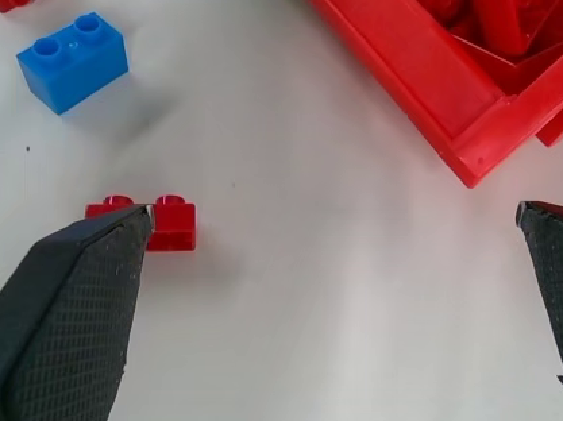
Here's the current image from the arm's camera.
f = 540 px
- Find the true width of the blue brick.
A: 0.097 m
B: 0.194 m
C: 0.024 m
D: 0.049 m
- C
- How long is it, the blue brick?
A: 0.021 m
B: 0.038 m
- B
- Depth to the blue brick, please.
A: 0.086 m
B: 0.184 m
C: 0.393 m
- B
